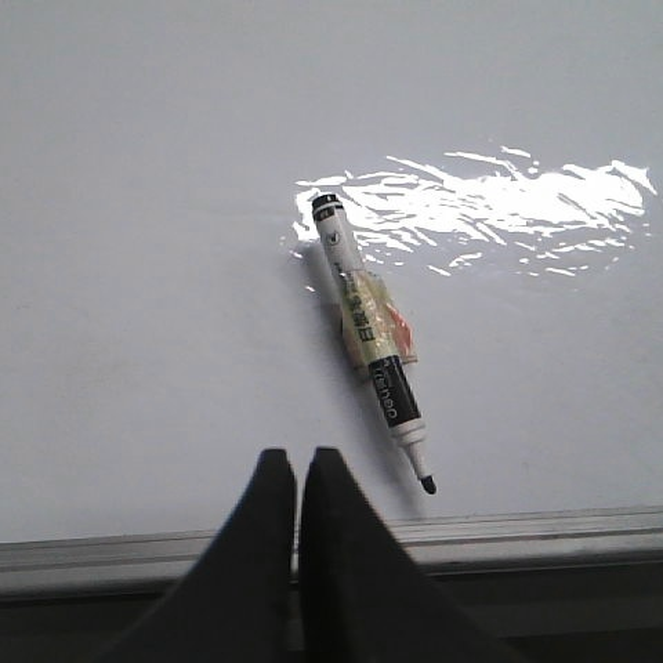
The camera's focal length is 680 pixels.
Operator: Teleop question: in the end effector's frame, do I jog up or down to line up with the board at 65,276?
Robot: For pointing at the board at 65,276, the required vertical shift in the tool frame is down.
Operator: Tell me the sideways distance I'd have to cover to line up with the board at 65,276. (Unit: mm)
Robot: For the board at 65,276: 106 millimetres left.
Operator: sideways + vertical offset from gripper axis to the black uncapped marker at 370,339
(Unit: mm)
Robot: The alignment correction needed for the black uncapped marker at 370,339 in the gripper's own frame is 33 millimetres right and 43 millimetres down.
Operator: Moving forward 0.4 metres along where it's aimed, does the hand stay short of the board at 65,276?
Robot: No.
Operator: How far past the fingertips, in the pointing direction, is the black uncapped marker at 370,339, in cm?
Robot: Roughly 16.7 centimetres.
